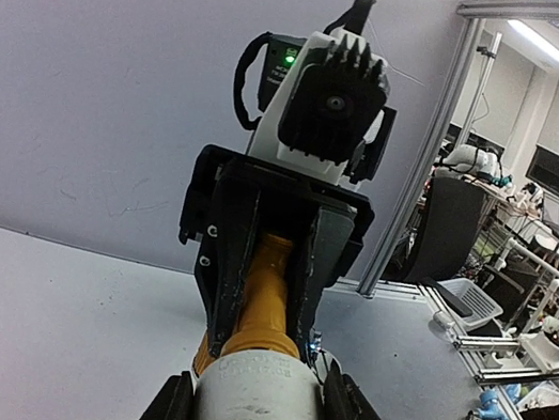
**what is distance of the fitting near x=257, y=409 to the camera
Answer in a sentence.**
It's roughly 7cm from the lens.

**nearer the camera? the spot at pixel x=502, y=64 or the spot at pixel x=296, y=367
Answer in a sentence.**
The spot at pixel x=296, y=367 is closest.

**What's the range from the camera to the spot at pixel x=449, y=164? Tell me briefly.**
Looks like 197cm.

